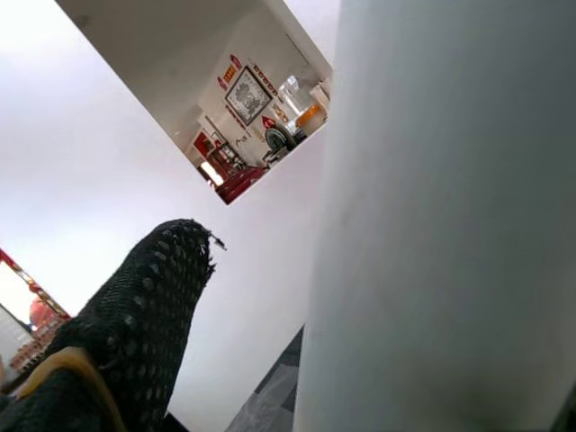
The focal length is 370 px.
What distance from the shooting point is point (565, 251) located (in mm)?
68

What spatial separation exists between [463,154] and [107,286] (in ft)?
0.259

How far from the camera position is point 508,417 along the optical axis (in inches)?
2.84

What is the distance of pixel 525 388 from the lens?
0.071 meters

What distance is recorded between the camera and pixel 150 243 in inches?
3.36

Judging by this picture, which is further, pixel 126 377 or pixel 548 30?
pixel 548 30

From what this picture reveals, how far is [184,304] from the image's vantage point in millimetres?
80

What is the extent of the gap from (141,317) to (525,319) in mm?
74

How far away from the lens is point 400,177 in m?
0.078

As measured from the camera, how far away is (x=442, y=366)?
7.4 centimetres

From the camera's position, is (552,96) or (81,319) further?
(552,96)

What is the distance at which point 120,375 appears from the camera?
0.062m

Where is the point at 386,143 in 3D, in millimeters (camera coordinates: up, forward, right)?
(16, 84, 24)

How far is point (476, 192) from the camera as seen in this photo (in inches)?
2.81

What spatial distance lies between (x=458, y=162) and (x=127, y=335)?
7.0 cm

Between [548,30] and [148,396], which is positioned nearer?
[148,396]

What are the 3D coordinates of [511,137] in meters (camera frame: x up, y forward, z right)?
(0.019, 0.089, 0.057)

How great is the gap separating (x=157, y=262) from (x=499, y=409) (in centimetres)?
7.6

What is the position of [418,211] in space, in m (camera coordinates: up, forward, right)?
(0.000, 0.076, 0.028)
